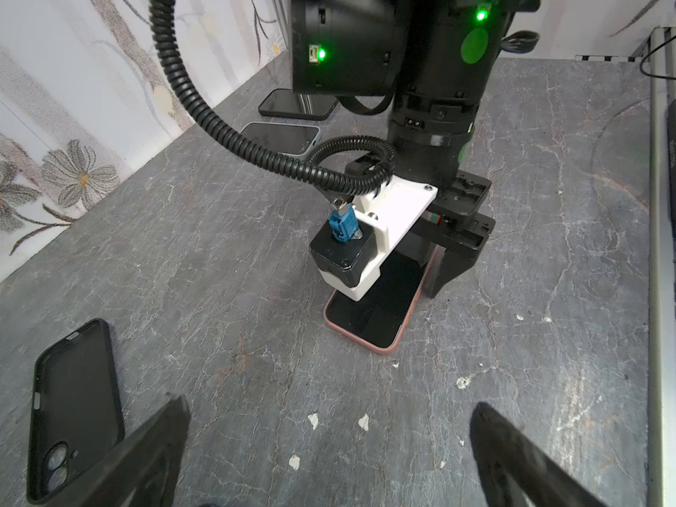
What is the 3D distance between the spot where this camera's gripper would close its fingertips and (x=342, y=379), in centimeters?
16.0

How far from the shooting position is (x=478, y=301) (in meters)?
0.266

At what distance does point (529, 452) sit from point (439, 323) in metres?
0.194

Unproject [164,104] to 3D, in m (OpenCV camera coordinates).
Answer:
(-0.351, -0.281, 0.558)

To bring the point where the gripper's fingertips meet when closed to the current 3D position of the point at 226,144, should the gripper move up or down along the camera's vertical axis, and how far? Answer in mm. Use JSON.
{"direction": "up", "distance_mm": 93}

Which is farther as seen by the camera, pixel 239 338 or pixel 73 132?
pixel 73 132

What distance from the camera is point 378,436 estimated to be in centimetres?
21.9

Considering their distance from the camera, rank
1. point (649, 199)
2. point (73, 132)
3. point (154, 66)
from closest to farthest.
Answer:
point (649, 199)
point (73, 132)
point (154, 66)

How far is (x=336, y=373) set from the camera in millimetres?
250

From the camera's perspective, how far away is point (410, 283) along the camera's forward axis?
0.911ft

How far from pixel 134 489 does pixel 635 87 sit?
624 mm

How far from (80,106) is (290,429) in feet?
1.884

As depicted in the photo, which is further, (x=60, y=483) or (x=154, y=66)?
(x=154, y=66)

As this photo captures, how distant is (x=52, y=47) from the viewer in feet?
1.342

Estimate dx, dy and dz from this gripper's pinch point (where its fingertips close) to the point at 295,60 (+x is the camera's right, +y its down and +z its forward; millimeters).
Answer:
(-17, -139, 44)

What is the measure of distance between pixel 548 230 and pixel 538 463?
0.950ft

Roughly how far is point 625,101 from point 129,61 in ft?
2.545

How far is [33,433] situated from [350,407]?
0.299 m

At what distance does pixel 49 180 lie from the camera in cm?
44.2

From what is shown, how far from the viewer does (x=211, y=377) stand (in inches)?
10.47

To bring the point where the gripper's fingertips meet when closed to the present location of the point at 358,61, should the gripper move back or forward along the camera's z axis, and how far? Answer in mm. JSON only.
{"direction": "forward", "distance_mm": 51}

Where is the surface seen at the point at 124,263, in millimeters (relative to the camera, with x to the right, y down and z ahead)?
(-289, 13, 373)

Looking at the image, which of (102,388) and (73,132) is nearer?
(102,388)

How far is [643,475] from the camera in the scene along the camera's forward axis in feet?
0.609

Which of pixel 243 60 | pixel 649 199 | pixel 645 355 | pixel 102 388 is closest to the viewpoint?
pixel 645 355

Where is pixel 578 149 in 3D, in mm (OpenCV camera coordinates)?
(291, -118, 352)

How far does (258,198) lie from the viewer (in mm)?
400
